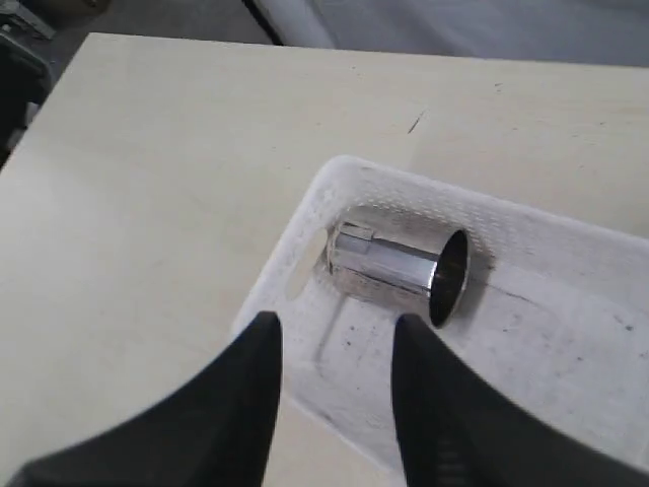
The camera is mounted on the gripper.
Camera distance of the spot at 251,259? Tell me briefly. The spot at 251,259 is at a depth of 43.6 cm.
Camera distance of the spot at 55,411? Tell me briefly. The spot at 55,411 is at a depth of 47.5 cm.
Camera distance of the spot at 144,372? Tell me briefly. The spot at 144,372 is at a depth of 44.2 cm.
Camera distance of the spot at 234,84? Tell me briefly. The spot at 234,84 is at a depth of 54.3 cm.
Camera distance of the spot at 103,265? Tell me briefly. The spot at 103,265 is at a depth of 52.4 cm.
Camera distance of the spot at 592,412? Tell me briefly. The spot at 592,412 is at a depth of 27.9 cm.
